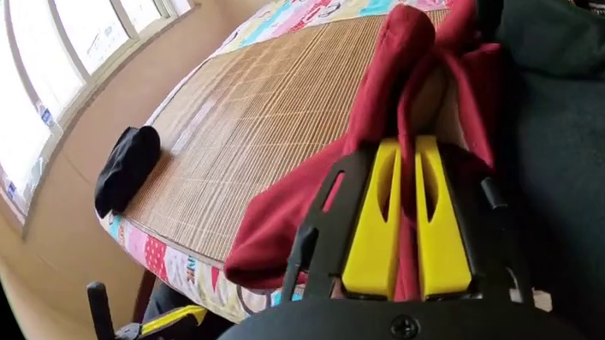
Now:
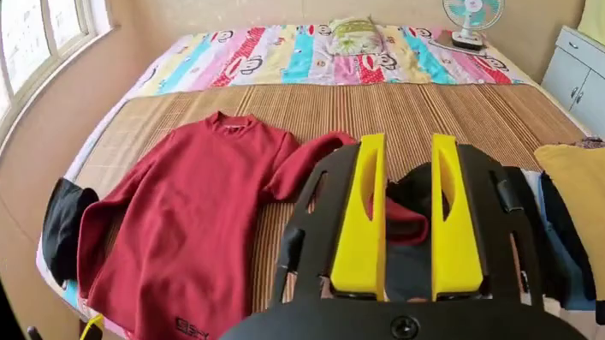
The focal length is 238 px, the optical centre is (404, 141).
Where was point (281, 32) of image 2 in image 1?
out of view
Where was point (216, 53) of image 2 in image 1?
[295, 9]
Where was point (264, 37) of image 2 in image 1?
out of view
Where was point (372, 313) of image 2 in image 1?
on the gripper
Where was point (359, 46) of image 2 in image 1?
out of view
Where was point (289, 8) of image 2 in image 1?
out of view
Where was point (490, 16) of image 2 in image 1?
out of view
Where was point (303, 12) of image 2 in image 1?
out of view
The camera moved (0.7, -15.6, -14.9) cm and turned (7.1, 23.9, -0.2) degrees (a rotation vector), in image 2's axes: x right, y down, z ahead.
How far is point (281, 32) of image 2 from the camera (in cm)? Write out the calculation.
Same point in image 1: out of view, so can't triangulate
Estimated depth ≈ 141.6 cm
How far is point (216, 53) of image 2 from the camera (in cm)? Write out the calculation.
Same point in image 1: (295, 9)
Lens distortion: too large to triangulate
Estimated depth ≈ 113.6 cm
